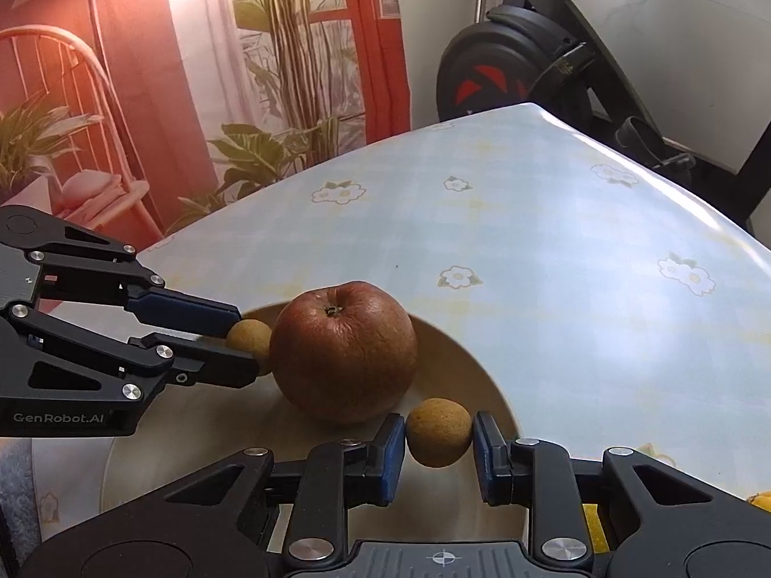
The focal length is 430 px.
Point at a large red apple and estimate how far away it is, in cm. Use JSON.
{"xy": [341, 345], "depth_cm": 16.5}
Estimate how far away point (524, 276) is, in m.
0.273
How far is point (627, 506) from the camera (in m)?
0.069
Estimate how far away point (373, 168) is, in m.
0.375
